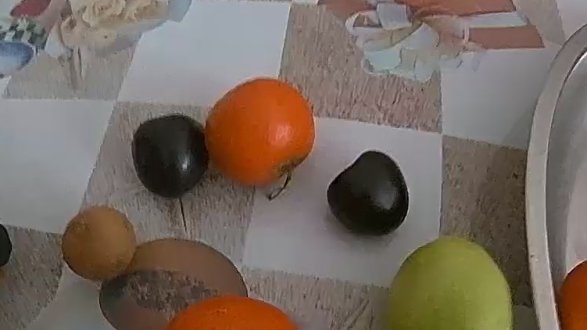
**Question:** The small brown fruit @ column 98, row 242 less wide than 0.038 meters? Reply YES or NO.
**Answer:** YES.

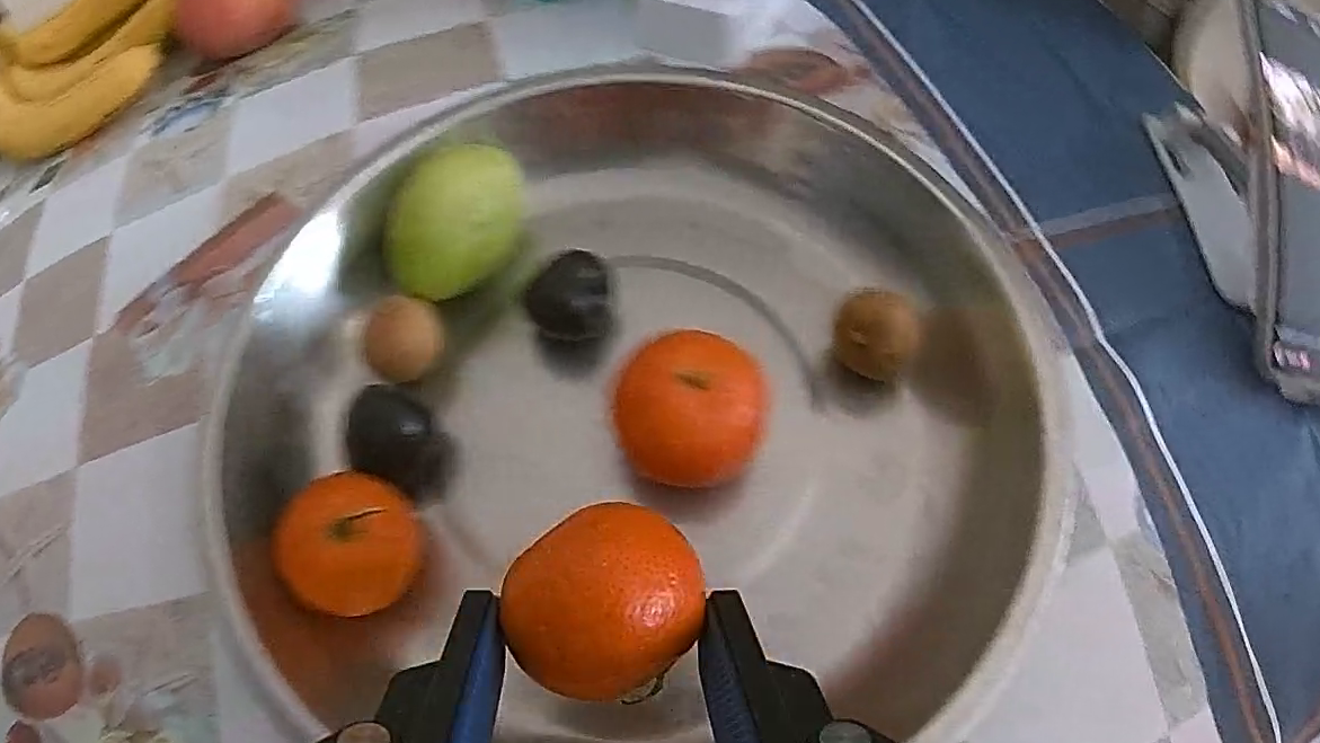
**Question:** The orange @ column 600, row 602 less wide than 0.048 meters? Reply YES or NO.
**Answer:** YES.

